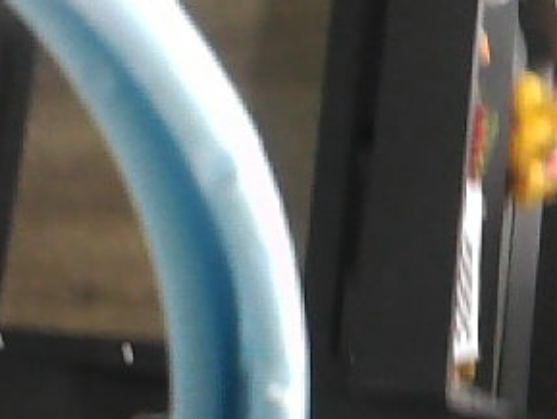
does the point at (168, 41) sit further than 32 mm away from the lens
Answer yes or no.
Yes.

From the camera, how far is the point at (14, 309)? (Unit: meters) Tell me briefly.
The distance between the lens and the point at (14, 309) is 1.322 m.

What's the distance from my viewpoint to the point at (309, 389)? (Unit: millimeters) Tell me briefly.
The point at (309, 389) is at a depth of 959 mm.

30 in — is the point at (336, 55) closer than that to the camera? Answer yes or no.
No.

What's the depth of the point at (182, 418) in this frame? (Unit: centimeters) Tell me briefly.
Seen from the camera, the point at (182, 418) lies at a depth of 8.0 cm.

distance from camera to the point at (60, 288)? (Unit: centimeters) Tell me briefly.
The camera is separated from the point at (60, 288) by 131.9 cm.

